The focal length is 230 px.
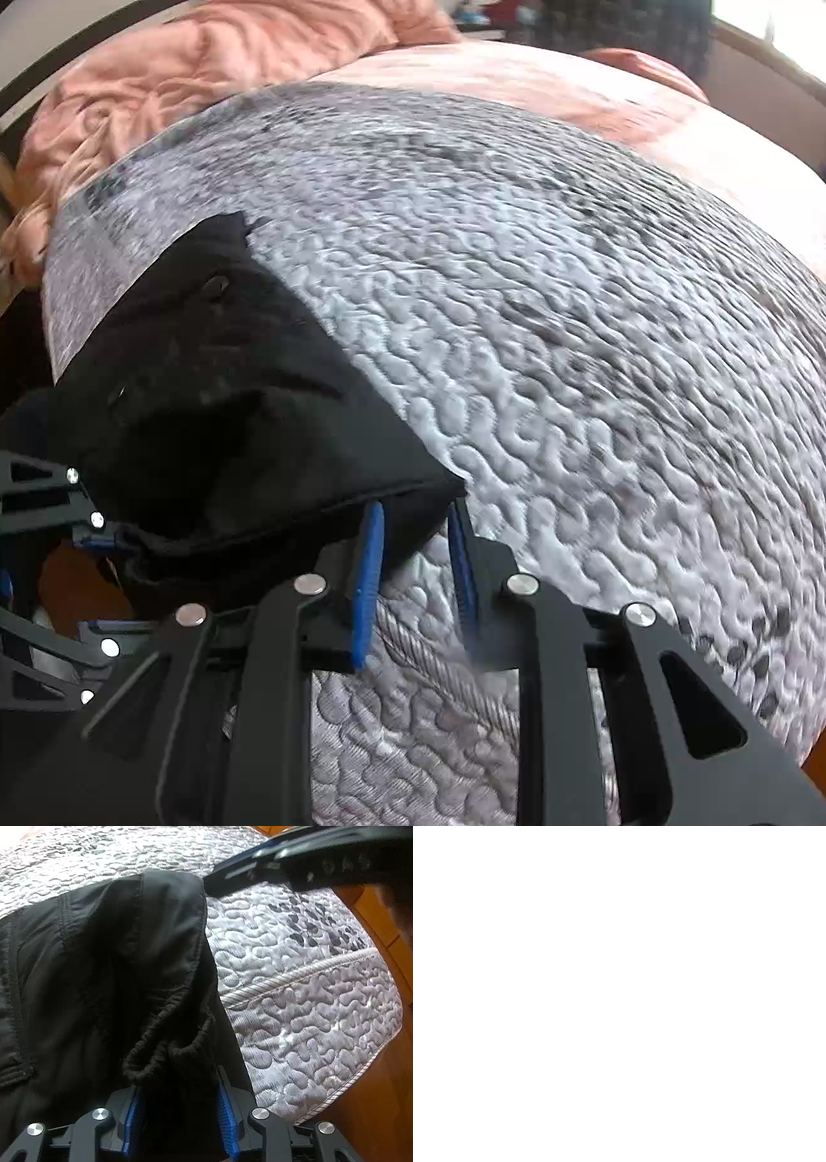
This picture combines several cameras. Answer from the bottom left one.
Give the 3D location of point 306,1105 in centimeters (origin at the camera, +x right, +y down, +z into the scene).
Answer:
(10.7, 11.1, 19.4)

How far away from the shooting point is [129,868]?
29.5 centimetres

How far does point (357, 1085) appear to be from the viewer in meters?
0.217

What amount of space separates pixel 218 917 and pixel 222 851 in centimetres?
20.7

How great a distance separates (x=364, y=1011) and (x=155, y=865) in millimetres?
385

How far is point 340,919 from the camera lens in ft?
1.172

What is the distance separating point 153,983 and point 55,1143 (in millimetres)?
88

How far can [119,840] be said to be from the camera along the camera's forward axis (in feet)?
1.139

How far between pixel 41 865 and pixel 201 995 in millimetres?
420

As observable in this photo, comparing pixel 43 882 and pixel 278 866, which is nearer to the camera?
pixel 278 866

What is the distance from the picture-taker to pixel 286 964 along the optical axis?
264mm

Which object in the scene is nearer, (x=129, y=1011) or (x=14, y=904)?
(x=129, y=1011)

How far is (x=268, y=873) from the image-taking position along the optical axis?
0.099 m

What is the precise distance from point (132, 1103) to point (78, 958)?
0.089 meters

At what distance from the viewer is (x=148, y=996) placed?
0.372ft

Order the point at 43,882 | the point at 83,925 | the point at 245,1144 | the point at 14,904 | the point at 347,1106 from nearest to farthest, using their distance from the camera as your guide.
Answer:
the point at 245,1144
the point at 83,925
the point at 347,1106
the point at 14,904
the point at 43,882

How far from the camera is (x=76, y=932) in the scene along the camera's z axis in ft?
0.379

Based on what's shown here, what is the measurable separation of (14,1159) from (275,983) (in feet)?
0.865

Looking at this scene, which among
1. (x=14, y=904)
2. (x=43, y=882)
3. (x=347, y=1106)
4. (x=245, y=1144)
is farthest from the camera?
(x=43, y=882)

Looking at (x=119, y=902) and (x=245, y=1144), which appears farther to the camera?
(x=119, y=902)

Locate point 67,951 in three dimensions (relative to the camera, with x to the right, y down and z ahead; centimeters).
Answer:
(-8.2, -2.7, 11.5)

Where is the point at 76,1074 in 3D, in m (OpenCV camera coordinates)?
(-0.069, 0.043, 0.100)

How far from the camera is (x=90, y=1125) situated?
0.060 meters
